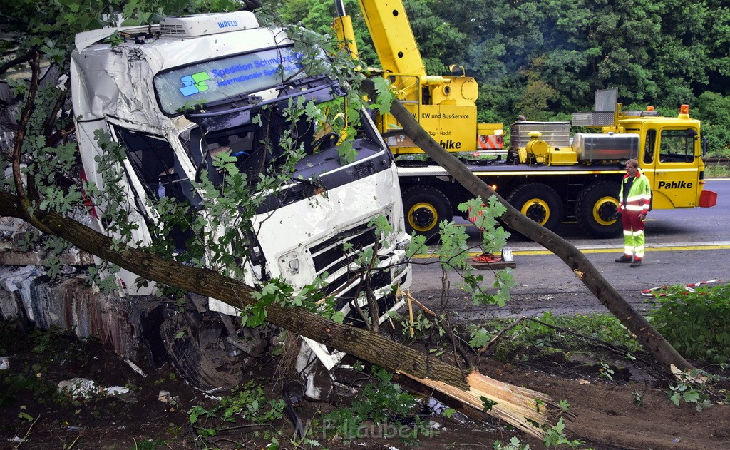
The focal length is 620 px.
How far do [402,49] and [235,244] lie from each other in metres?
6.84

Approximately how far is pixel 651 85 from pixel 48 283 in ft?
69.9

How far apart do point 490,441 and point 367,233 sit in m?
1.93

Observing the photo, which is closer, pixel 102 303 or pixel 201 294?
pixel 201 294

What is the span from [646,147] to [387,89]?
7345 mm

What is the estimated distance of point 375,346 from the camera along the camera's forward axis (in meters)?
4.45

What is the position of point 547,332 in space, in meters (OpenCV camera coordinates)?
(1.72, 1.01, 5.81)

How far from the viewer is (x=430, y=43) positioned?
2148 centimetres

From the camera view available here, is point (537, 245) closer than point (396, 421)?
No

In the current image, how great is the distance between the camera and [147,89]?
4.86 meters

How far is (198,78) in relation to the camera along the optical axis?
196 inches

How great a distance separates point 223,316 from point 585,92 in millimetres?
20265

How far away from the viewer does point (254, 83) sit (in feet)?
17.1

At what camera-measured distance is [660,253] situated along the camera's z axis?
9.26 meters

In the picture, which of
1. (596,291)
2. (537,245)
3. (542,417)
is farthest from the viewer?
(537,245)

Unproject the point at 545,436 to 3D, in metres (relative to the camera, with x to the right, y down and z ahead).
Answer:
(1.24, 1.45, 4.25)

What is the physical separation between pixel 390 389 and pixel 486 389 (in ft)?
2.33

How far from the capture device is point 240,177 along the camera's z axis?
4336 millimetres

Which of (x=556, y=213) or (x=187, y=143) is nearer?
(x=187, y=143)

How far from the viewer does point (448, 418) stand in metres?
4.56

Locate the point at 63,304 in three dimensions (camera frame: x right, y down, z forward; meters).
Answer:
(-2.93, 0.77, 5.99)

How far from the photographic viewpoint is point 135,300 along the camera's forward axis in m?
5.40

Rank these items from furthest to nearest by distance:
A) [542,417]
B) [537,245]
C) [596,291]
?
[537,245] > [596,291] > [542,417]
